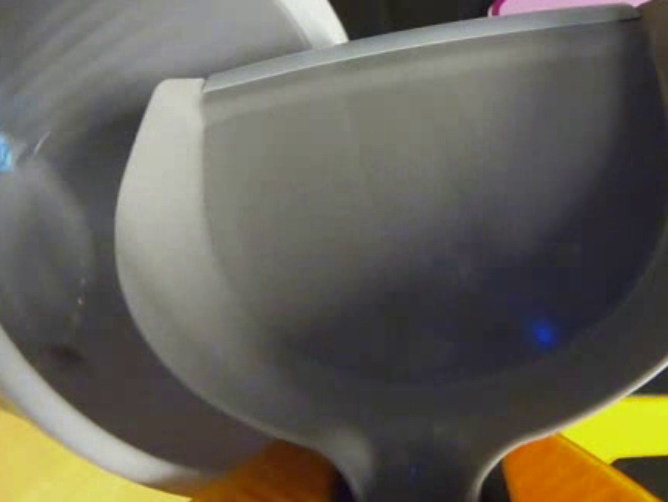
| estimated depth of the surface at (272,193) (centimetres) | 17.9 |
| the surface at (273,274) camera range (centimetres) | 17.5 |
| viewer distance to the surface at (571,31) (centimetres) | 14.2 |
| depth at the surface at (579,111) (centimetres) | 14.2 |
